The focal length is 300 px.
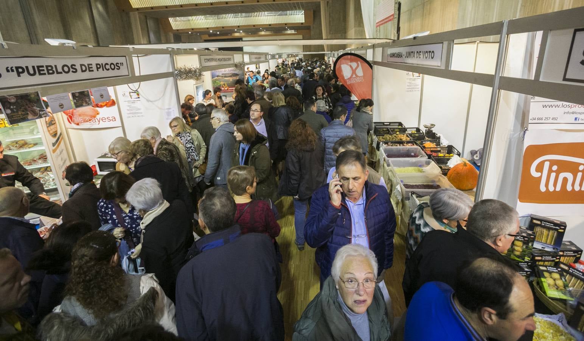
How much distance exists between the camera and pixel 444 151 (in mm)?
4434

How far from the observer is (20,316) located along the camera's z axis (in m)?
1.38

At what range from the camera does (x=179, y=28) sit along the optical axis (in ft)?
71.0

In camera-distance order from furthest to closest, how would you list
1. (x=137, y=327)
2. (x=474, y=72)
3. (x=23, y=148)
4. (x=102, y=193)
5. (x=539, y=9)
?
1. (x=23, y=148)
2. (x=539, y=9)
3. (x=102, y=193)
4. (x=474, y=72)
5. (x=137, y=327)

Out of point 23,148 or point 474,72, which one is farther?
point 23,148

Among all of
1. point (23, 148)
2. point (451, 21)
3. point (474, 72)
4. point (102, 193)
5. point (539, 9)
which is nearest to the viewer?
point (474, 72)

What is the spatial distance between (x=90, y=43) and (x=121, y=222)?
14449 mm

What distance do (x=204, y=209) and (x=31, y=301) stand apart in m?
1.29

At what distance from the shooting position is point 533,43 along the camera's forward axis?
61.7 inches

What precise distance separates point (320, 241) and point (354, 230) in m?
0.25

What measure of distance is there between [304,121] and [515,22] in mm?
2154

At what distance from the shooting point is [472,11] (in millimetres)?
4504

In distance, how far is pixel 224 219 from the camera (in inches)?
68.2

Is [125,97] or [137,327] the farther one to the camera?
[125,97]

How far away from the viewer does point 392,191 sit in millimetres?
3996

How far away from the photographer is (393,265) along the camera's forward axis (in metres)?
3.49

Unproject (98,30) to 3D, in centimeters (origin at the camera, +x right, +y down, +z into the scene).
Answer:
(-885, -638, 1362)

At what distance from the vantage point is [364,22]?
426 inches

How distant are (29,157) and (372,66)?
5858 mm

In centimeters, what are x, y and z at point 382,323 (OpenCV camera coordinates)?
(47, 78, 152)

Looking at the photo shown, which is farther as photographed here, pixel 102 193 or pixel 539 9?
pixel 539 9

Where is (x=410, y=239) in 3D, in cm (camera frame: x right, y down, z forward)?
(92, 54, 232)

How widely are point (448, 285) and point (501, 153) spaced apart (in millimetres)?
1093
